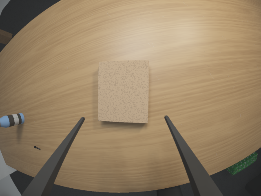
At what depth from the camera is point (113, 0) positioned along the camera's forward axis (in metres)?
0.267

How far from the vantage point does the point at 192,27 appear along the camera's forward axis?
0.246 metres

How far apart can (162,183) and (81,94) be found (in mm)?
339

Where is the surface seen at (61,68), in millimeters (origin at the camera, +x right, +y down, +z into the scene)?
(-198, -85, 293)

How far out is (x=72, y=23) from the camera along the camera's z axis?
285 mm

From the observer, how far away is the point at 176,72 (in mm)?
257

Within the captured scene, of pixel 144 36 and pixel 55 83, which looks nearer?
pixel 144 36

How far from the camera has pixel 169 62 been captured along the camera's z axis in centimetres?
25.9

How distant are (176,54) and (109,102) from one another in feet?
0.629

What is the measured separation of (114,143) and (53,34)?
1.276 feet

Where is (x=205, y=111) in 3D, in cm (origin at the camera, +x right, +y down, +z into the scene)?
(18.6, 3.3, 25.2)

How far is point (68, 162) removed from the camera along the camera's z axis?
0.305m

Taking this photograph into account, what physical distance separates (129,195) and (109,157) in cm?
149.9

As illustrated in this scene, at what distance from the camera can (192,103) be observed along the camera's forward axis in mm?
256

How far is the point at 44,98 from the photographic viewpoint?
1.001ft

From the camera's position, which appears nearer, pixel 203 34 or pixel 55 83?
pixel 203 34

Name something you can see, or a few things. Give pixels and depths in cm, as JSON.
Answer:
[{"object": "bolt", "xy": [37, 148], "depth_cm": 31.5}, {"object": "box", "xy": [123, 91], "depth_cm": 24.6}, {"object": "bottle", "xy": [12, 120], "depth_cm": 26.4}]

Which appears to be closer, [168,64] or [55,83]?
[168,64]
